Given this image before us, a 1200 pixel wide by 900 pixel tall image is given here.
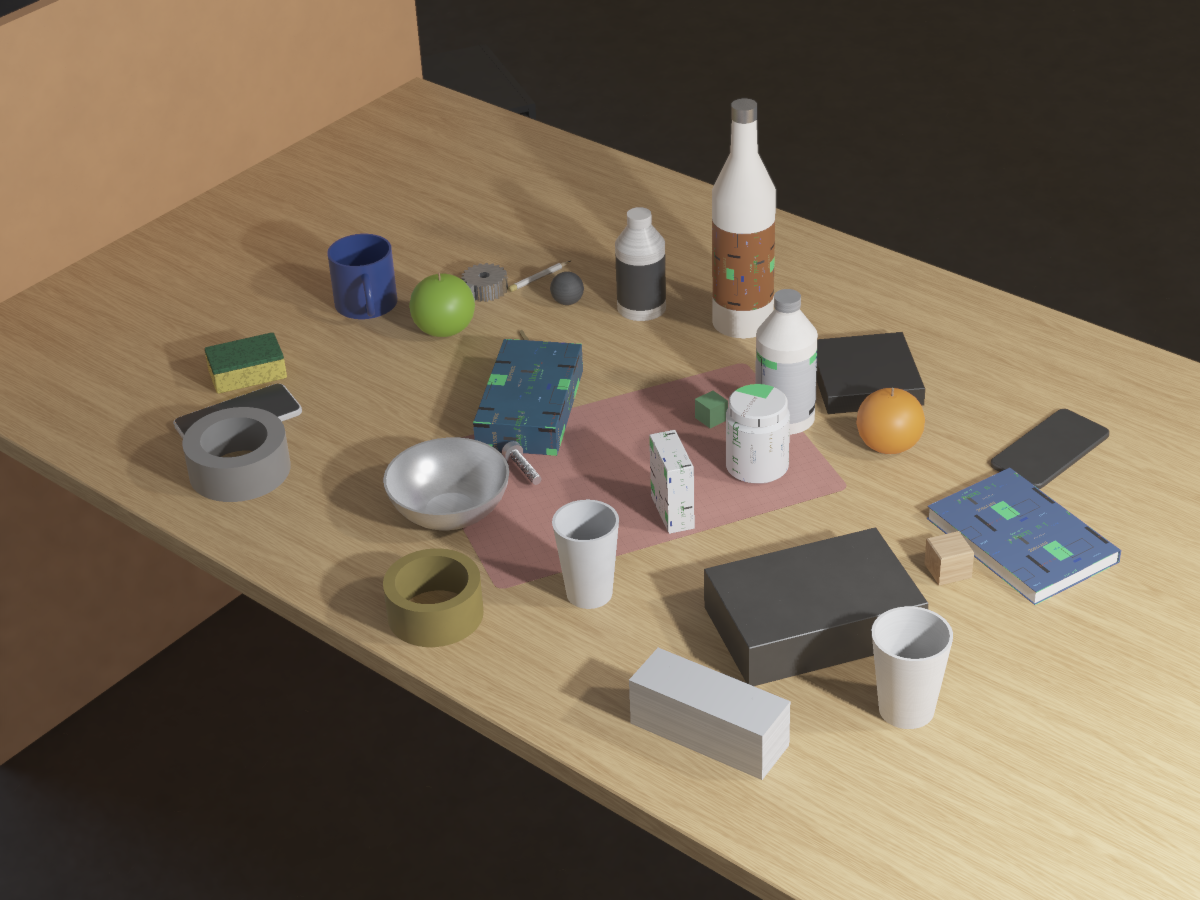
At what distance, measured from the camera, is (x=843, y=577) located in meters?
2.039

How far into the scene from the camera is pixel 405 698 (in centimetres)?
300.5

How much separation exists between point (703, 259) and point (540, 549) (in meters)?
0.614

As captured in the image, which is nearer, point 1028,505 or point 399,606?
point 399,606

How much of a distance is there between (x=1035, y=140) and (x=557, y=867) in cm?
221.0

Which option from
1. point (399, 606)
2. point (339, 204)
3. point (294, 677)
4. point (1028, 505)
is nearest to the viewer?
point (399, 606)

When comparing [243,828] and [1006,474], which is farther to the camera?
[243,828]

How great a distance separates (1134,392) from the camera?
7.755ft

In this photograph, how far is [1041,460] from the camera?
2254 millimetres

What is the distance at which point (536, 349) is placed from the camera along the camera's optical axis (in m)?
2.410

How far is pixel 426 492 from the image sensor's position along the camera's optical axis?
88.70 inches

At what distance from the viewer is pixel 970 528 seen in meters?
2.149

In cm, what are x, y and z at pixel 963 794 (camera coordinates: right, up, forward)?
(33.8, -32.0, 187.1)

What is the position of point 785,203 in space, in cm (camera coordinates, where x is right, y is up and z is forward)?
(37.9, 50.4, 411.6)

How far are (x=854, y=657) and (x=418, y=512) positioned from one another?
0.491 meters

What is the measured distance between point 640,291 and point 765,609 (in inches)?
24.34

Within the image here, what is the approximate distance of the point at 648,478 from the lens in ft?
7.441
